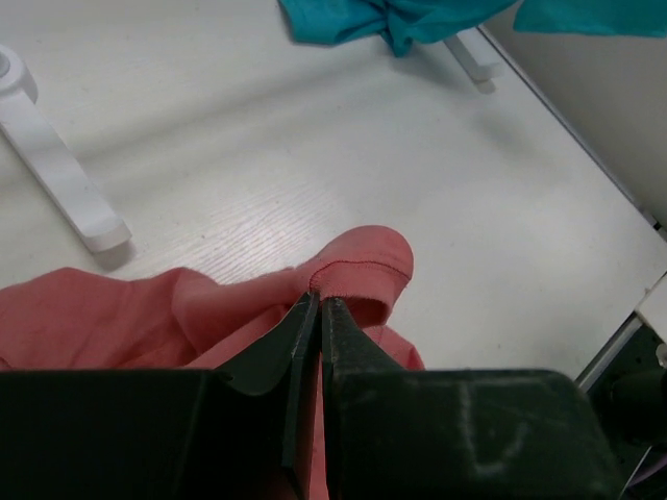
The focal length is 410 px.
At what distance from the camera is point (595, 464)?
0.029 meters

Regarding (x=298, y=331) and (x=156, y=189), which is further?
(x=156, y=189)

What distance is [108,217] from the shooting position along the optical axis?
31.3cm

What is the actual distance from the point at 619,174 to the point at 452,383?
0.678 m

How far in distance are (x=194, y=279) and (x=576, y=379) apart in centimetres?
38.0

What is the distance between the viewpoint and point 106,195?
339 millimetres

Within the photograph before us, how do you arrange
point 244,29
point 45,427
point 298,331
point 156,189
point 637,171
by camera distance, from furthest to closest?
point 637,171
point 244,29
point 156,189
point 298,331
point 45,427

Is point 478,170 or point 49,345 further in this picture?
point 478,170

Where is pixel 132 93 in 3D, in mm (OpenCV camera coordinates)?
(-193, -154, 383)

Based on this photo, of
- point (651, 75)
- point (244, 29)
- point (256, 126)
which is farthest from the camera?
point (651, 75)

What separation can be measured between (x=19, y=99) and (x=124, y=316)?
200 millimetres

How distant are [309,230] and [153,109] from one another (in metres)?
0.186

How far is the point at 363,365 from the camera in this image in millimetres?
82

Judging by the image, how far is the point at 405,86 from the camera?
49.0 centimetres

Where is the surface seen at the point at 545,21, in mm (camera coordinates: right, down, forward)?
(201, -226, 388)

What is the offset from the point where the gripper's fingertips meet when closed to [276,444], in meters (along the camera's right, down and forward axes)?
(-0.003, 0.011, -0.091)

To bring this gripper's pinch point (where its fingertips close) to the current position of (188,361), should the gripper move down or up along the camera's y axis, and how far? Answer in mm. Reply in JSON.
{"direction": "down", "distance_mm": 59}

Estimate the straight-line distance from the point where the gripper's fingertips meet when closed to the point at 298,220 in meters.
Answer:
0.239

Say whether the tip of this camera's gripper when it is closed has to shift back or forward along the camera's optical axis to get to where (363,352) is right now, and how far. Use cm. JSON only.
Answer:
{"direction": "back", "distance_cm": 6.1}

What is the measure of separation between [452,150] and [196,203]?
0.961 feet

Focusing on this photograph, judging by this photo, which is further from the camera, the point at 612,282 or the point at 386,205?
the point at 612,282

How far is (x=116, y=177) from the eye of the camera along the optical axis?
1.140 ft

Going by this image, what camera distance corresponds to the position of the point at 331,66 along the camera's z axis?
46.9 cm

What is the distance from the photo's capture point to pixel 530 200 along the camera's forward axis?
478 mm

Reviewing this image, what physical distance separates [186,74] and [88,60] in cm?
8.8

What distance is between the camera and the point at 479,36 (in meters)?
0.552

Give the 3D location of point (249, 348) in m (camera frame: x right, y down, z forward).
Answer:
(-0.020, 0.021, 0.092)
